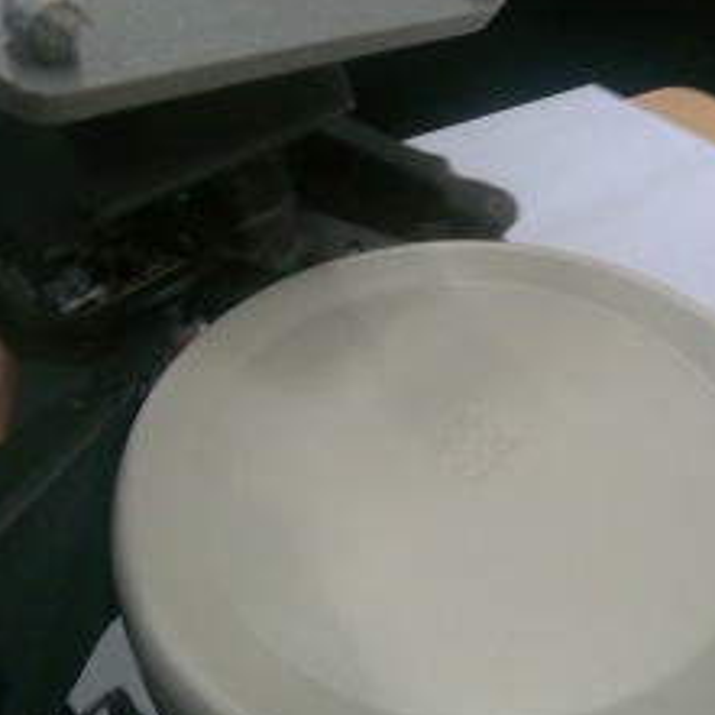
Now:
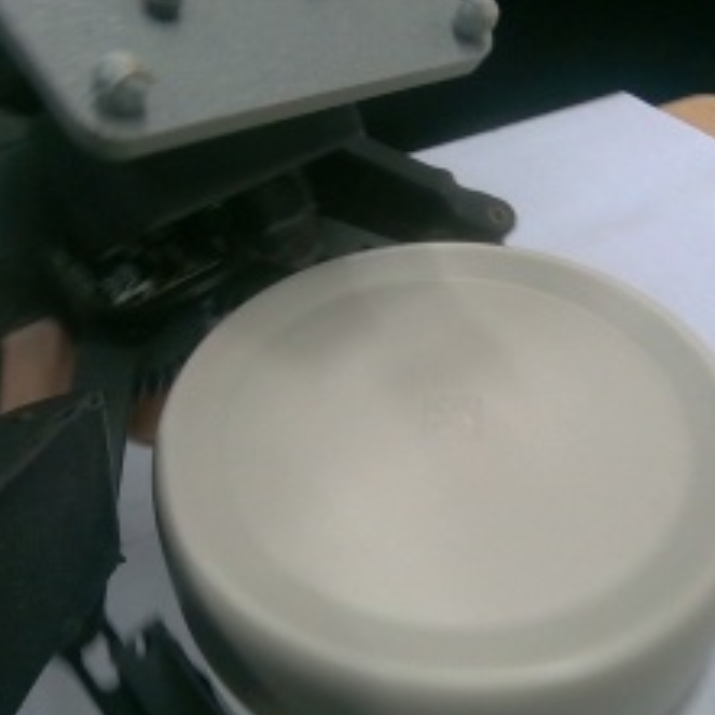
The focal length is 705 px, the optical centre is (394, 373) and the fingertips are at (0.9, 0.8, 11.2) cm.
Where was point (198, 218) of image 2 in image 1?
[160, 211]
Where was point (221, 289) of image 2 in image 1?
[189, 294]
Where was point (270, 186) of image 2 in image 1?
[242, 173]
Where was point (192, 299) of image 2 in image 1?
[155, 305]
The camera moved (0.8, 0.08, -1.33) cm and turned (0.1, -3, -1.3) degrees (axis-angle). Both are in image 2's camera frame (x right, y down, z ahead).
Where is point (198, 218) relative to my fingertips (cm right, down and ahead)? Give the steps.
In image 1: (160, 211)
Lens distortion: small
Without the rotation = (160, 211) rotated by (-0.1, 3, 1.3) degrees = (204, 210)
Disparity in y = 210 - 218 = -8 px, too small to triangulate
Depth: about 11.8 cm
Right of the camera = (x - centre x) * depth / focal length = (198 - 394) * 11.8 / 705 = -3.3 cm
Down from the camera = (y - centre y) * depth / focal length = (218 - 373) * 11.8 / 705 = -2.6 cm
Offset = (right, down, depth) - fingertips = (-3.3, -2.6, 11.8) - (0.9, 0.8, 11.2) = (-4.2, -3.4, 0.6) cm
Between the fingers? no
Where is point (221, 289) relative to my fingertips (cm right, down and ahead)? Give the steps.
In image 1: (189, 294)
Lens distortion: small
Without the rotation = (189, 294) rotated by (-0.1, 3, 1.3) degrees = (230, 292)
Disparity in x = 230 - 221 = 9 px, too small to triangulate
Depth: about 12.2 cm
Right of the camera = (x - centre x) * depth / focal length = (221 - 394) * 12.2 / 705 = -3.0 cm
Down from the camera = (y - centre y) * depth / focal length = (289 - 373) * 12.2 / 705 = -1.5 cm
Offset = (right, down, depth) - fingertips = (-3.0, -1.5, 12.2) - (0.9, 0.8, 11.2) = (-3.9, -2.3, 1.0) cm
Between the fingers? no
